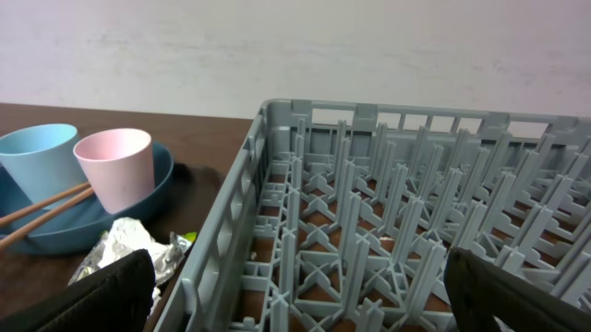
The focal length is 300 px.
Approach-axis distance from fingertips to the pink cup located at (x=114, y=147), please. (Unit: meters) 0.246 m
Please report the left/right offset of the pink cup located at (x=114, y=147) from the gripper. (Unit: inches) left: 8.1 in
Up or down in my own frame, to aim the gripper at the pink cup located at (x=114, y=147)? down
